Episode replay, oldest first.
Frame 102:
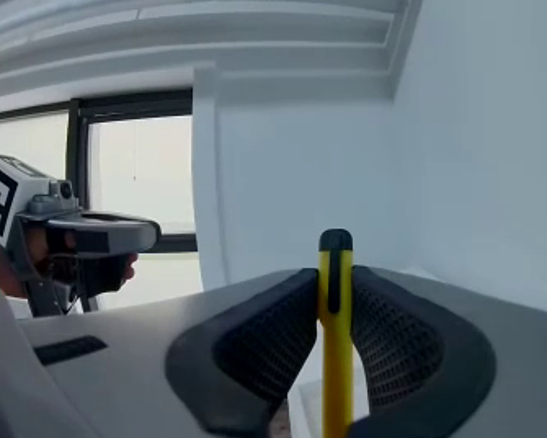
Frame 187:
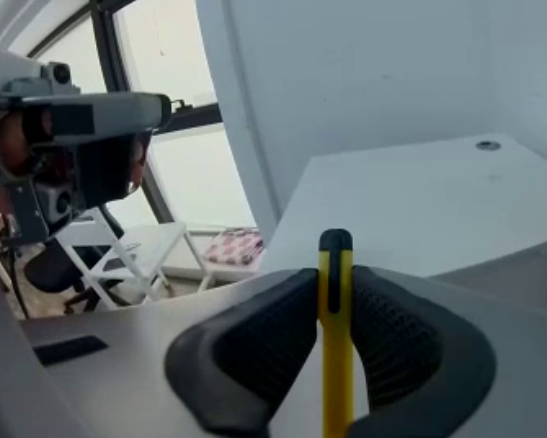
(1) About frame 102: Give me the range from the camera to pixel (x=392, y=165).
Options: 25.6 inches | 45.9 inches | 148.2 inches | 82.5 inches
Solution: 45.9 inches
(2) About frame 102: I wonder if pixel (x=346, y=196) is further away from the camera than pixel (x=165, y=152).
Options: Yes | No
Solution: No
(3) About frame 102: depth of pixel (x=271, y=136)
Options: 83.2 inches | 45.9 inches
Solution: 45.9 inches
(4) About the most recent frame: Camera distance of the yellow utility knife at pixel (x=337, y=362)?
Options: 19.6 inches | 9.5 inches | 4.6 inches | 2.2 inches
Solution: 4.6 inches
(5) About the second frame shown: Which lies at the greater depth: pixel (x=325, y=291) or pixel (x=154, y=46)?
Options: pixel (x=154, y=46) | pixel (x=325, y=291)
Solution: pixel (x=154, y=46)
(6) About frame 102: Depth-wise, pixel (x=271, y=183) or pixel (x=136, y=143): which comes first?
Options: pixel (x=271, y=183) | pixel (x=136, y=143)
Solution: pixel (x=271, y=183)
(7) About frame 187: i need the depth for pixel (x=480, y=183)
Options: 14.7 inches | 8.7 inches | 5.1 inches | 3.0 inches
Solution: 14.7 inches
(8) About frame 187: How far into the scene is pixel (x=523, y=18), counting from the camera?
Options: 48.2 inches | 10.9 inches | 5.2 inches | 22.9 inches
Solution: 10.9 inches
